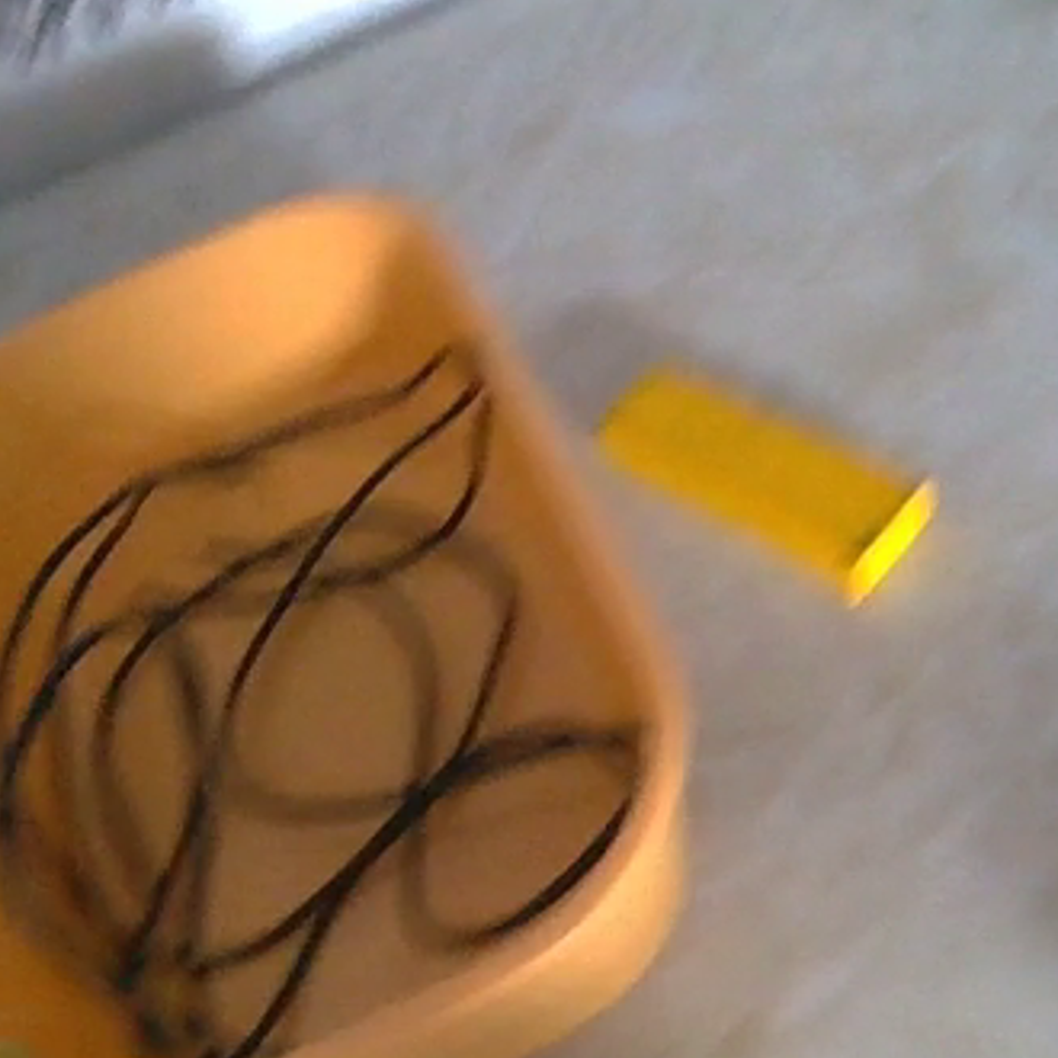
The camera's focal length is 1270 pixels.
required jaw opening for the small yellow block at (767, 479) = 3.2 cm.
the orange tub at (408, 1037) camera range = 21.0 cm.
